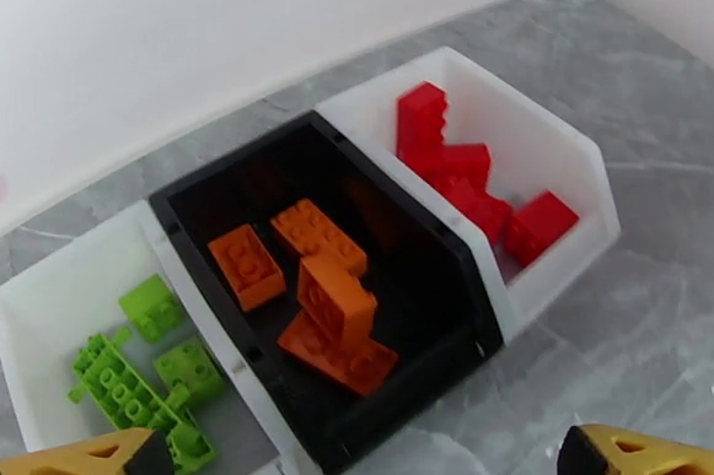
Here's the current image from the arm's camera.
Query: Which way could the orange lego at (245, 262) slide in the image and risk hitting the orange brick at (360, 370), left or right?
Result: right
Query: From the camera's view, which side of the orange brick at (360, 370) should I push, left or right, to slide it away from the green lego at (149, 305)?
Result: left
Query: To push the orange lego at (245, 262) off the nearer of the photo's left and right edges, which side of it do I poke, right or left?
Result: right
